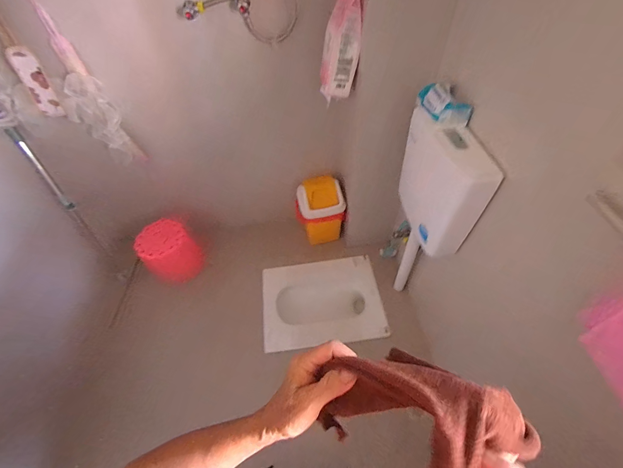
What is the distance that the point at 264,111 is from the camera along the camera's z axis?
1390 millimetres

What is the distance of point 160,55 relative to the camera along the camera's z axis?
1489 millimetres

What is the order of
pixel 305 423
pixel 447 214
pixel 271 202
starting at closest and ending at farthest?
pixel 305 423, pixel 447 214, pixel 271 202

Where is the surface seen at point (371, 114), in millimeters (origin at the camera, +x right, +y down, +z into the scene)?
(287, -572, 1399)

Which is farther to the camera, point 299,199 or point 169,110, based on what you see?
point 299,199

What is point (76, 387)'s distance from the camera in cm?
121.7

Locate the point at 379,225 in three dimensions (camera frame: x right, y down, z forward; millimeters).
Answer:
(369, -48, 1590)

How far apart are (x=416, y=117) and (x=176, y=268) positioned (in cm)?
134.3

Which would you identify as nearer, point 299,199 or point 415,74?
point 415,74

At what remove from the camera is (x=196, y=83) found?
122.7 centimetres

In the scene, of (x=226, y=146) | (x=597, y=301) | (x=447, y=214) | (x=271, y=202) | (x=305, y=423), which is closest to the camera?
(x=305, y=423)

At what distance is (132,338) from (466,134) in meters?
1.66

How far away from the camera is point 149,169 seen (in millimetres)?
1429

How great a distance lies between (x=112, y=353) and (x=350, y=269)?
124.6 cm

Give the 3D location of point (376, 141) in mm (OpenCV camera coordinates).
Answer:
(324, -464, 1456)

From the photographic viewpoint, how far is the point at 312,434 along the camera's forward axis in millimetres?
1139

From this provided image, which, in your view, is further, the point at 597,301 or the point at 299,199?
the point at 299,199

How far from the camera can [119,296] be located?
4.867 feet

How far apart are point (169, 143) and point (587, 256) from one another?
149.1cm

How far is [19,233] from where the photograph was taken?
1.22 metres

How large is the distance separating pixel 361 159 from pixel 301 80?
47.9cm

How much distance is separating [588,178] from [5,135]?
1790 mm

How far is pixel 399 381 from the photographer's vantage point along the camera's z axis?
0.24m
